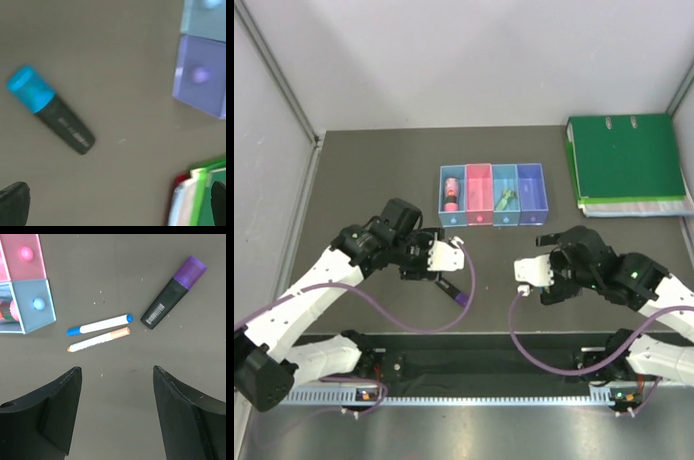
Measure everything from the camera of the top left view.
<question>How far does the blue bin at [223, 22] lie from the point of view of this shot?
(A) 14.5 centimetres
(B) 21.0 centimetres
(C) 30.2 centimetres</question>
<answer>(C)</answer>
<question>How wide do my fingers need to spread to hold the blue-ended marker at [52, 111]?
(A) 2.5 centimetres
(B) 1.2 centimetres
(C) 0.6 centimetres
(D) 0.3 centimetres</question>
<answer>(A)</answer>
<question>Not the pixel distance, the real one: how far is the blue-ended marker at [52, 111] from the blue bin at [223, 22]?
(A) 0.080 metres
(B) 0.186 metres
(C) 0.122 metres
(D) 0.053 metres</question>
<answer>(B)</answer>
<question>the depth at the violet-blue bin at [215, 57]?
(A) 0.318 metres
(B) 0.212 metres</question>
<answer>(A)</answer>
